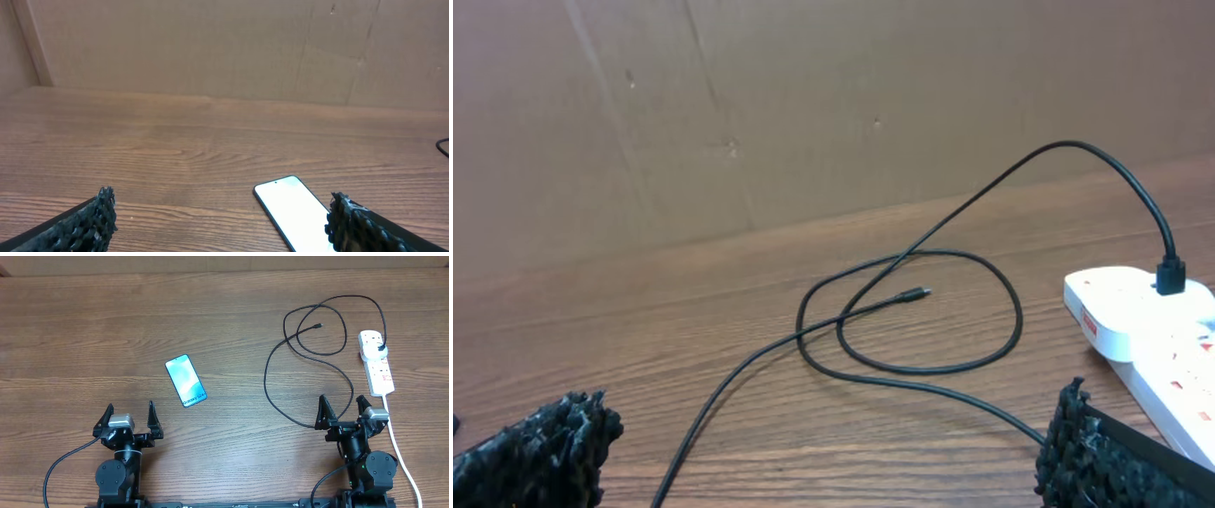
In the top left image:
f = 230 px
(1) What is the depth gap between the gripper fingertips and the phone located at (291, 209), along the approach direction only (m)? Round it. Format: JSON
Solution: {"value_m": 0.15}
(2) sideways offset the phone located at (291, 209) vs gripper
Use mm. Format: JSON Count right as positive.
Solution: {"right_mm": 86}
